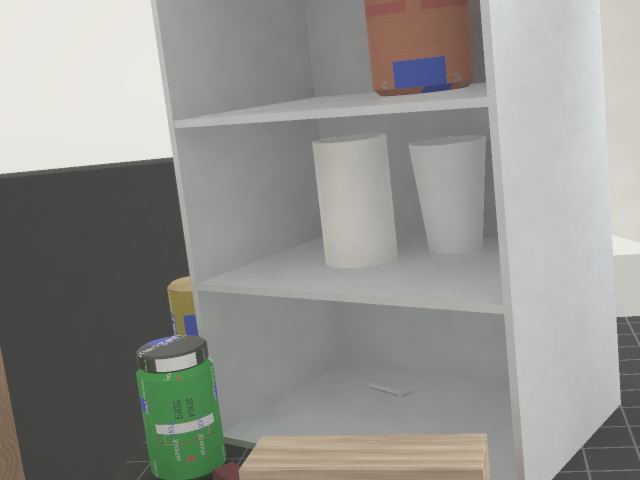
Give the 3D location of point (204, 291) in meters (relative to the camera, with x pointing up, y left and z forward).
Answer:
(-0.047, 0.105, 0.836)

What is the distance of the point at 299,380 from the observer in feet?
3.129

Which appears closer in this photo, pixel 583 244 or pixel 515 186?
pixel 515 186

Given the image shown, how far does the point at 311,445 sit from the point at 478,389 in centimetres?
28.1

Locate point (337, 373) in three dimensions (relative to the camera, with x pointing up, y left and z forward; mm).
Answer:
(-143, -19, 987)

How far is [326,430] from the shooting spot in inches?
33.03

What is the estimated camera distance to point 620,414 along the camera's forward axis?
2.679ft

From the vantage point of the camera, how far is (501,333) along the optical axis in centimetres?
89.6

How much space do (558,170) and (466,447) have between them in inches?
8.90

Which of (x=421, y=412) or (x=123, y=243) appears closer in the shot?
(x=421, y=412)

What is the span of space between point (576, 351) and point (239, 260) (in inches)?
12.59

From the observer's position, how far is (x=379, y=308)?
3.199 feet

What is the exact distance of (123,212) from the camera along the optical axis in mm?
2537

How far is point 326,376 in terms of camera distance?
98.2cm

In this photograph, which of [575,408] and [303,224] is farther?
[303,224]

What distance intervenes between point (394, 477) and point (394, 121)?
0.409m

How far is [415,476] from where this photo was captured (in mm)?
610
